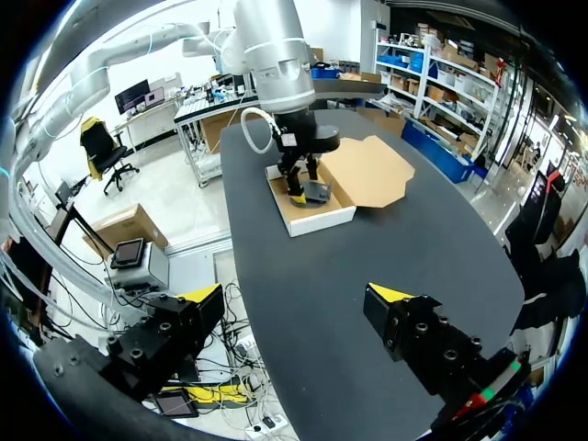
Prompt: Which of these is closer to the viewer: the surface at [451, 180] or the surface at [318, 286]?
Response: the surface at [318, 286]

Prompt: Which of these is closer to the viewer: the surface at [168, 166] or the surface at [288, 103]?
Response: the surface at [288, 103]

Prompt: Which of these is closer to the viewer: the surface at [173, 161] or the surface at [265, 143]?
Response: the surface at [265, 143]

